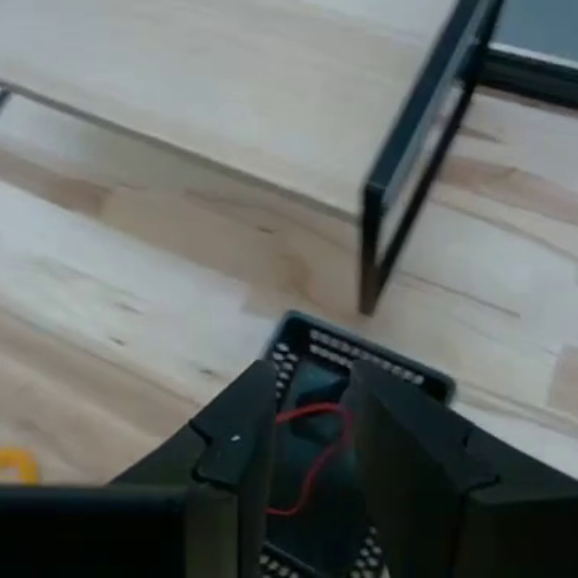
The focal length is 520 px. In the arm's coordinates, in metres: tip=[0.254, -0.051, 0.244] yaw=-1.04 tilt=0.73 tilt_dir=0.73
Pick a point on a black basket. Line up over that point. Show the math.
Black basket: pixel (307, 339)
Spot straight below the gripper: (350, 451)
Gap right in the image ~ -0.023 m
Gap up in the image ~ 0.069 m
Image right, in the arm's axes = (cos(yaw), sin(yaw)) = (cos(-1.04), sin(-1.04)) = (0.506, -0.862)
Image up, in the arm's axes = (-sin(yaw), cos(yaw)) = (0.862, 0.506)
Move = gap right * image right + gap up * image up = -0.023 * (0.506, -0.862) + 0.069 * (0.862, 0.506) = (0.048, 0.055) m
New position = tip + move = (0.254, -0.051) + (0.048, 0.055) = (0.302, 0.004) m
Distance to move = sqrt(0.048**2 + 0.055**2) = 0.073 m
Lined up to begin with (within 0.02 m)? 0.073 >= 0.02, so no
